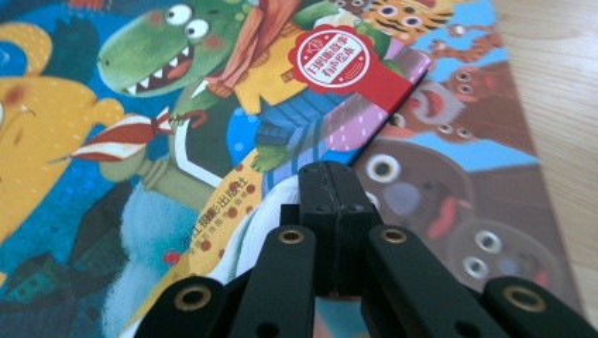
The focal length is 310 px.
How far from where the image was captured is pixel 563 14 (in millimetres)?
163

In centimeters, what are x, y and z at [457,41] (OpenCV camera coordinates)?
(7.3, -5.8, 13.9)

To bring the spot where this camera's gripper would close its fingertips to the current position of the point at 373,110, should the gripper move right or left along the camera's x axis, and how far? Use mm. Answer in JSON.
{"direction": "right", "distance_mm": 21}

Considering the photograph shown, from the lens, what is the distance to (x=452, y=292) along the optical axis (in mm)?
53

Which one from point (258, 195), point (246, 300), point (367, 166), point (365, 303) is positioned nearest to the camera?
point (246, 300)

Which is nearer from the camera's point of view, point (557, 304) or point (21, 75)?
point (557, 304)

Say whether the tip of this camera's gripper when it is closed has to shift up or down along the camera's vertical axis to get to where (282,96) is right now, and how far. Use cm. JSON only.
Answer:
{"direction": "up", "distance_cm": 3.4}

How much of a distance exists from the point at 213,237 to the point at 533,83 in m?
0.160

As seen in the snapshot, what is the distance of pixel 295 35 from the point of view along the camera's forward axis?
5.35 inches

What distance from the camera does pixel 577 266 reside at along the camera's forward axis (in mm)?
106

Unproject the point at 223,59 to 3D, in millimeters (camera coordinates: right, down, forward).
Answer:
(-31, -46, 128)

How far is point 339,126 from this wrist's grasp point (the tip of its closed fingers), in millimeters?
26

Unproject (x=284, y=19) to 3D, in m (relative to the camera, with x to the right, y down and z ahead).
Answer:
(-0.007, -0.072, 0.146)

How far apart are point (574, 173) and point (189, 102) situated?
6.08 inches

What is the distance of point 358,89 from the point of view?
127mm

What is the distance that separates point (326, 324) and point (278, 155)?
2.08 inches

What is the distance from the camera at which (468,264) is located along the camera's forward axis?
94 millimetres

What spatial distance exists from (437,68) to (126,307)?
0.146m

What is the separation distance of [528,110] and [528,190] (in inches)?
2.30

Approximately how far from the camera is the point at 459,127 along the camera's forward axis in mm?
118

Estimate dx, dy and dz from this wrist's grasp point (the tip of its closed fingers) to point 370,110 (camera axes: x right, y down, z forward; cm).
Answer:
(2.0, -3.0, 1.0)

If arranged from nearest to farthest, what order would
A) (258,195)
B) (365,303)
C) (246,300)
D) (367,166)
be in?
(246,300), (365,303), (258,195), (367,166)

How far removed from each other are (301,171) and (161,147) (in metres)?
0.051

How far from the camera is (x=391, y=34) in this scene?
151mm

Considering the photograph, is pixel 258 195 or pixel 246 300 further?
pixel 258 195

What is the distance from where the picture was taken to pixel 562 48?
0.152 meters

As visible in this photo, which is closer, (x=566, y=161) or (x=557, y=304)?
(x=557, y=304)
